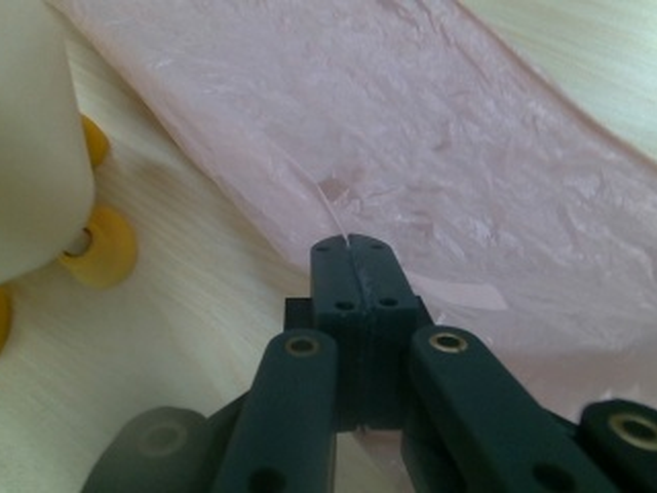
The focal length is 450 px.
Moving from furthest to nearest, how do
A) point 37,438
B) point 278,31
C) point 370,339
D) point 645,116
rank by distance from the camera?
1. point 278,31
2. point 645,116
3. point 37,438
4. point 370,339

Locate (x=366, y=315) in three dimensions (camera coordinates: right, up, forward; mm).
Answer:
(7, -13, 83)

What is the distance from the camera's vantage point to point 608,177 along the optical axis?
226 millimetres

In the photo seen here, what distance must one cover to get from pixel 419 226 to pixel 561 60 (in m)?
0.137

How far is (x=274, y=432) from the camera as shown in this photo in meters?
0.054

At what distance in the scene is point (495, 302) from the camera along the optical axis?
204mm

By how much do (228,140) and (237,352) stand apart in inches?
4.31

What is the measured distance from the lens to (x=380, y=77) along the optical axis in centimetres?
25.1

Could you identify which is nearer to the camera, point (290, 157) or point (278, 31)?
point (290, 157)

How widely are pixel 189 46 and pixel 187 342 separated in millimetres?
177

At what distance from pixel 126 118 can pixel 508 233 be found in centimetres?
22.7

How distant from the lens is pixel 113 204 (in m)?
0.244

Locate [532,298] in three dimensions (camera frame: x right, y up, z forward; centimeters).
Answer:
(9.1, -2.3, 20.4)

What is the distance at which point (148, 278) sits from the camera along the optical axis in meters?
0.227

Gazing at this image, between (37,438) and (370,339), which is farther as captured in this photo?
(37,438)

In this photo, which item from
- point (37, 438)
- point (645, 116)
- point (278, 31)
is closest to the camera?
point (37, 438)

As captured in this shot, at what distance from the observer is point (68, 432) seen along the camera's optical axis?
202 mm

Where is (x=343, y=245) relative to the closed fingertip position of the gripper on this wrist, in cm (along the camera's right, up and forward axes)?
(0.1, 0.7, 1.6)

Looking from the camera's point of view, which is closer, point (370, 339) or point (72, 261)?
point (370, 339)

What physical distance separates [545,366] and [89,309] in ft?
0.711

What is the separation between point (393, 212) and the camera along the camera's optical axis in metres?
0.219

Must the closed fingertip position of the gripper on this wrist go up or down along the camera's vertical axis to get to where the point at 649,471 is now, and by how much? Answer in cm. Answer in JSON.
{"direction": "down", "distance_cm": 1.9}

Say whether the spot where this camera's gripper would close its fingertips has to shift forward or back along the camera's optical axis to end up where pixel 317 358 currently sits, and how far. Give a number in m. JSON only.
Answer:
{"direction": "back", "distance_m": 0.044}

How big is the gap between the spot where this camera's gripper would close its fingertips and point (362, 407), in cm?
3.7

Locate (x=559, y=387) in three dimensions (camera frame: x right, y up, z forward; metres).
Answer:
(0.096, -0.059, 0.190)

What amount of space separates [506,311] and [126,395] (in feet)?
0.588

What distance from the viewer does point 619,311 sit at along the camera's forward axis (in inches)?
7.85
